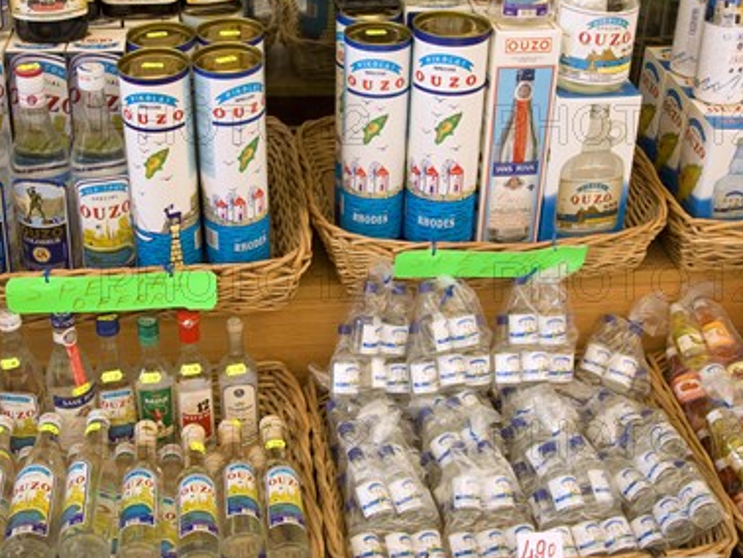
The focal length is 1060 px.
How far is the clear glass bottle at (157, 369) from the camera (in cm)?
185.6
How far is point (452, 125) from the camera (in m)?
1.740
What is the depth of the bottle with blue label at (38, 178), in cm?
170.9
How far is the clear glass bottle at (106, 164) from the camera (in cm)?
171.5
